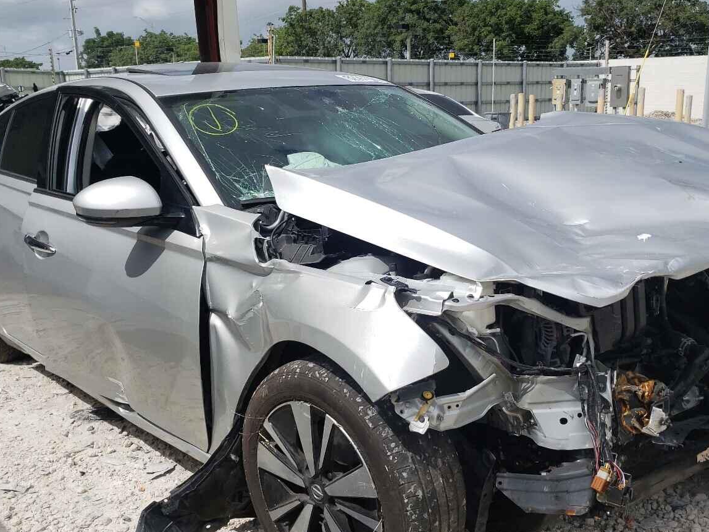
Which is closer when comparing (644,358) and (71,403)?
(644,358)

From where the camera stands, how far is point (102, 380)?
130 inches

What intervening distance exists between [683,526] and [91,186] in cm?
250

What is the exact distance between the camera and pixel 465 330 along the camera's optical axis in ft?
6.69

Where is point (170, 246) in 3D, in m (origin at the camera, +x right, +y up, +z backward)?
(-0.66, 0.07, -2.76)

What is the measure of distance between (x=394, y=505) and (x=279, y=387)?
1.71 feet

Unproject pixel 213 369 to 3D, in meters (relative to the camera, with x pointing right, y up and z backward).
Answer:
(-0.49, -0.36, -2.64)

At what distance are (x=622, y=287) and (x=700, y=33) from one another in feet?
175

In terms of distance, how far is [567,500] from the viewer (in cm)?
209

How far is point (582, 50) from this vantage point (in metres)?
59.6

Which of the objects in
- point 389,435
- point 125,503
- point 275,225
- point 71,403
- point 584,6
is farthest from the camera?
point 584,6

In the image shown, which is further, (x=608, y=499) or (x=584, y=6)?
(x=584, y=6)

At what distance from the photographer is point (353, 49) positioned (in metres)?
67.5

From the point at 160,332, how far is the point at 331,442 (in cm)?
88

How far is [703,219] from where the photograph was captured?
240 centimetres

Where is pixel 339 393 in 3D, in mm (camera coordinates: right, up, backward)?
(-43, -362, -2146)

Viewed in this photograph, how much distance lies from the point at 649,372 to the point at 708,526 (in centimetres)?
69

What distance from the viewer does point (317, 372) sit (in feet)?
7.28

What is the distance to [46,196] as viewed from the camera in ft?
11.7

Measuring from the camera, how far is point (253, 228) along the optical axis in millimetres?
2488

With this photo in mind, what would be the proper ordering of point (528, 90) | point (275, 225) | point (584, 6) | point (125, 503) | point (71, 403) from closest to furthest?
point (275, 225)
point (125, 503)
point (71, 403)
point (528, 90)
point (584, 6)

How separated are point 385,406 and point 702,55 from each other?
4268 cm

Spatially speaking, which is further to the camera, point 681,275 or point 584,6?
point 584,6
